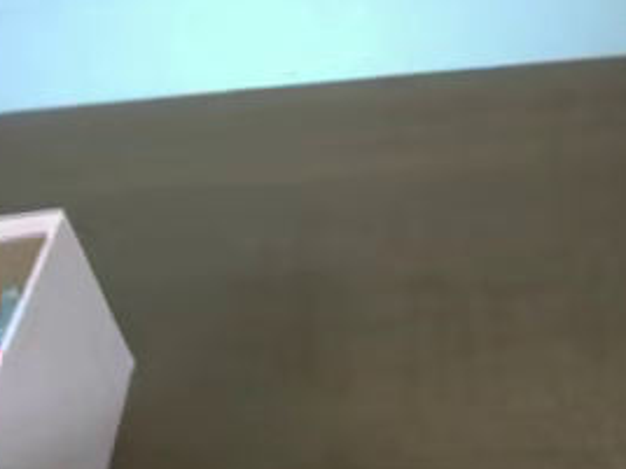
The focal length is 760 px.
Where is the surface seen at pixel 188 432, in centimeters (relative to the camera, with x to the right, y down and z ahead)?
(-5.9, 9.6, 37.6)

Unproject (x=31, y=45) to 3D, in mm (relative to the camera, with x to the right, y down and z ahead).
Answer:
(-240, -163, 663)

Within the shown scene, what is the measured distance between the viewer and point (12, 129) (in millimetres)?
671

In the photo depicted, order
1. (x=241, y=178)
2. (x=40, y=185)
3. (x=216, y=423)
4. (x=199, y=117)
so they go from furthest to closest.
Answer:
1. (x=199, y=117)
2. (x=40, y=185)
3. (x=241, y=178)
4. (x=216, y=423)

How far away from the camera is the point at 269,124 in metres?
0.606

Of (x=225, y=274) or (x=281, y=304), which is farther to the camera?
(x=225, y=274)

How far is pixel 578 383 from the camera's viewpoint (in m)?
0.356

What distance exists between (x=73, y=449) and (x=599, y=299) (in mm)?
267

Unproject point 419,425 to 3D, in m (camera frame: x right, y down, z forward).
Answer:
(0.050, 0.089, 0.355)

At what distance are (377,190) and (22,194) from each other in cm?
26.9

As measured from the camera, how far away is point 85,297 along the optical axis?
1.175 feet

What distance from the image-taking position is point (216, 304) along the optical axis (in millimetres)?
447

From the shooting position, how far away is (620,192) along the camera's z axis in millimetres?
464

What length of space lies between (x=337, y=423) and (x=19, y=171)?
37.3 cm

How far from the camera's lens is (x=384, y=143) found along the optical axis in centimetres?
55.6

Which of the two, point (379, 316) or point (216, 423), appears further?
point (379, 316)

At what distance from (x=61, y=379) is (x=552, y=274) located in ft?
0.847

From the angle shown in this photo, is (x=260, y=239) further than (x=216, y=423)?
Yes

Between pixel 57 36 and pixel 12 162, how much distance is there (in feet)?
0.383

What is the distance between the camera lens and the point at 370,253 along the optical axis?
0.460 metres

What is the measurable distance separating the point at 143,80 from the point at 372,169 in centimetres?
25.3

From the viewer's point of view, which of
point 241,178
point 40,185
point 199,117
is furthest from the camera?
point 199,117

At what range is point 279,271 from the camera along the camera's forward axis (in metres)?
0.461
